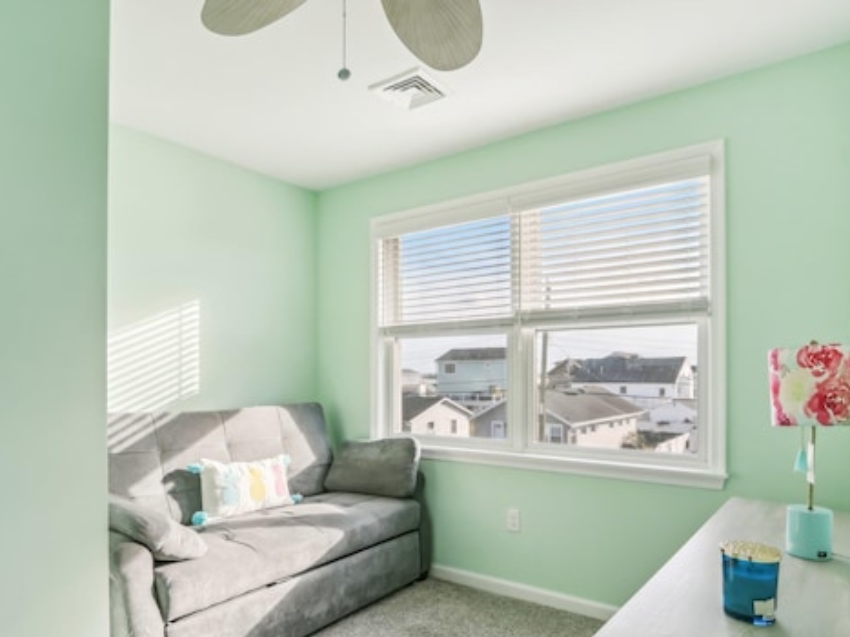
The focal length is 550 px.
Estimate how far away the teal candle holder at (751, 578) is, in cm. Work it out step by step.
Edge pixels: (751, 541), (751, 624)
Actual size ~ 16.6 cm
Apparent size = 624 - 541 = 83 px
Depth = focal length * actual size / apparent size = 550 * 16.6 / 83 = 110.0 cm
